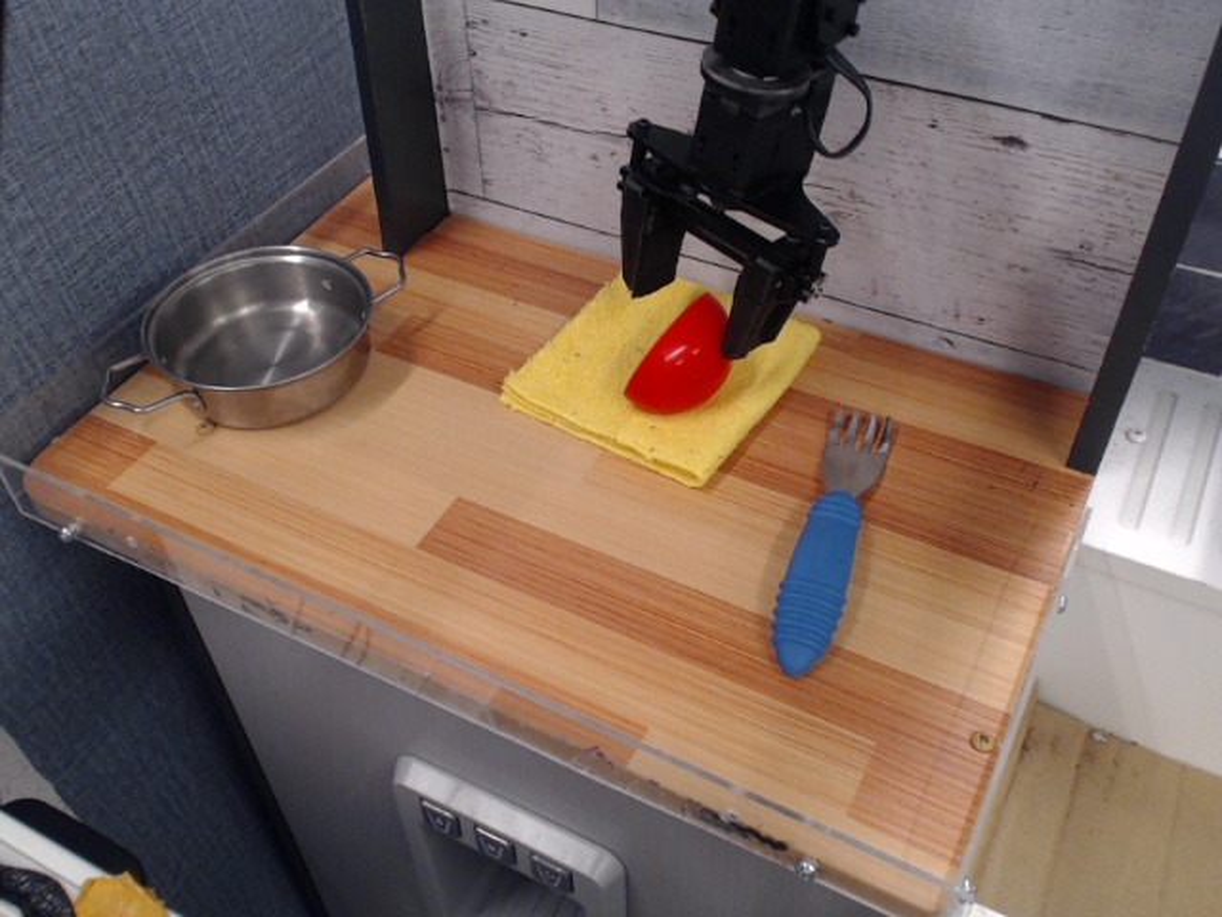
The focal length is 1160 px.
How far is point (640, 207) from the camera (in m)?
0.469
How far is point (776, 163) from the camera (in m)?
0.440
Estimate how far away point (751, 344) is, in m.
0.464
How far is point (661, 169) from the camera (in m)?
0.469
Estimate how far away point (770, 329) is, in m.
0.479
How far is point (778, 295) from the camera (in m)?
0.447
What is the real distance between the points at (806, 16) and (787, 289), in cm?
9.9
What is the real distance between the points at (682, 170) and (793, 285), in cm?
6.2
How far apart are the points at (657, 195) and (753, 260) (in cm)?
5.3
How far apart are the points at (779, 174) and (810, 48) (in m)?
0.055
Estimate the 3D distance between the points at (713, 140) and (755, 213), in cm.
3.1
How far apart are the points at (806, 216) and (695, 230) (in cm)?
4.9
